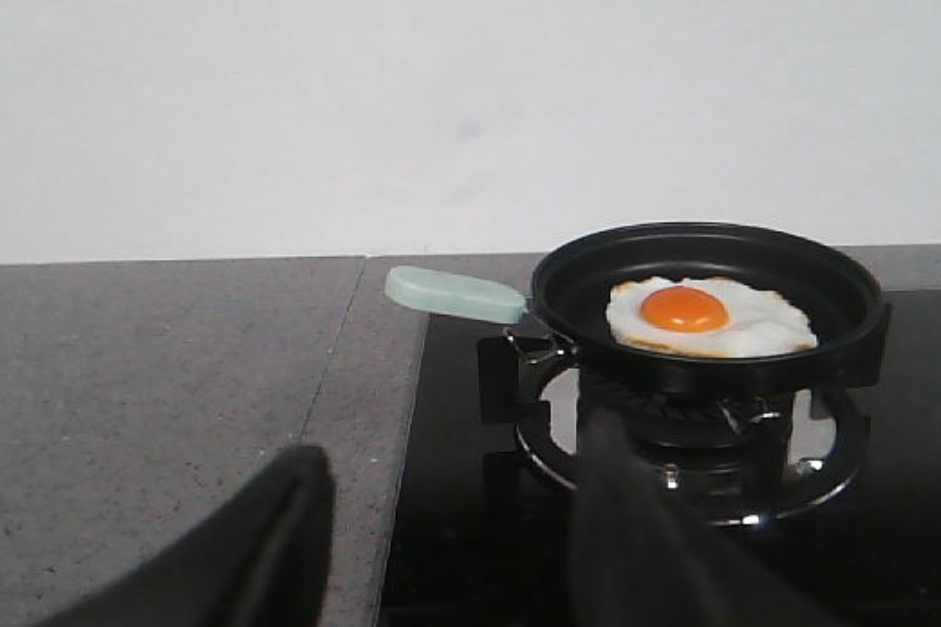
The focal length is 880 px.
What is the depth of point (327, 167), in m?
0.710
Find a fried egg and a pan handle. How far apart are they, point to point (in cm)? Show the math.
Fried egg: at (716, 318), depth ≈ 43.2 cm
Pan handle: at (430, 291), depth ≈ 37.3 cm
Difference in the image plane ≈ 13.7 cm
Depth difference = 43.2 - 37.3 = 5.9 cm
Total distance = √(difference in the image plane² + depth difference²) = √(13.7² + 5.9²) = 14.9 cm
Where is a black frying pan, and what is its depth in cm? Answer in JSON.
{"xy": [820, 279], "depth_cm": 47.1}
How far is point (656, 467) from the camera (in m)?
0.425
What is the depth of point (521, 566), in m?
0.385
